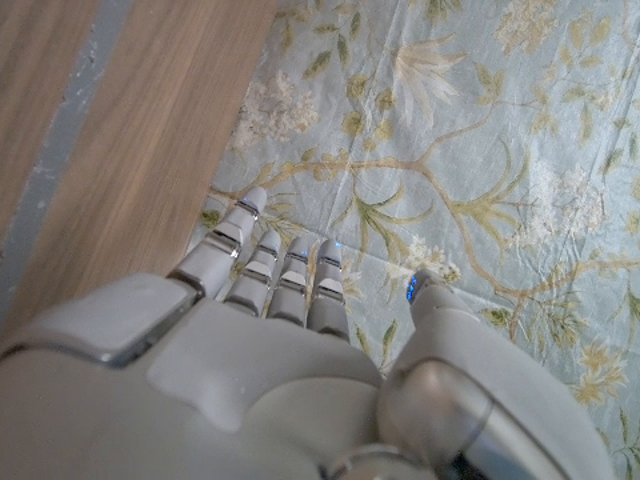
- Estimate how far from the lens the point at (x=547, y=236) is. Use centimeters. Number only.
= 43
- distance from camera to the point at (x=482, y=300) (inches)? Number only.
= 17
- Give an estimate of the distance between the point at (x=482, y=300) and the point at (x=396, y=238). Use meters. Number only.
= 0.15
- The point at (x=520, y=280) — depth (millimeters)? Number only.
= 437
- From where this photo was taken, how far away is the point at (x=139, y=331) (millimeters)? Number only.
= 60
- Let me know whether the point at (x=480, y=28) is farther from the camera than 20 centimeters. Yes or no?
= yes
